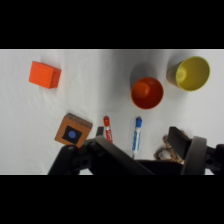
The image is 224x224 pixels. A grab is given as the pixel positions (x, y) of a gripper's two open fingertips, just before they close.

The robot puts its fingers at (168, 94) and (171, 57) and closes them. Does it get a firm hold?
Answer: No

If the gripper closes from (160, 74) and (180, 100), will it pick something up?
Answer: No

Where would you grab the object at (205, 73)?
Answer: [[184, 92], [187, 56]]

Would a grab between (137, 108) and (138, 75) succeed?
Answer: Yes

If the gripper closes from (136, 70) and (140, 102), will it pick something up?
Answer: No

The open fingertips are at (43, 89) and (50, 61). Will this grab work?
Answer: Yes

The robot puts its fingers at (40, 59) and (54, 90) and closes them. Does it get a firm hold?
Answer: Yes

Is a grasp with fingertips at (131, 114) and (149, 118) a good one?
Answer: No

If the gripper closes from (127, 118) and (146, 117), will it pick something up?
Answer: No

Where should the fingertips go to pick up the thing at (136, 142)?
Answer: [[130, 135], [142, 135]]

